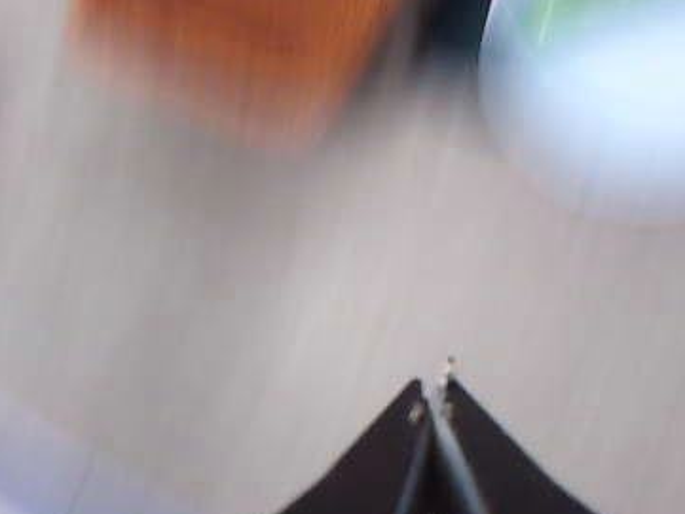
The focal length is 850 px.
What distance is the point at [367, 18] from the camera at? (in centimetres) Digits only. 44.3
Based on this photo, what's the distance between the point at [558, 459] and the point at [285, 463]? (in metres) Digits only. 0.140
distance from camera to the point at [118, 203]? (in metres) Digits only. 0.543
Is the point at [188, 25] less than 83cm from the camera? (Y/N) Y
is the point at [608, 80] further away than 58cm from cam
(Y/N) N
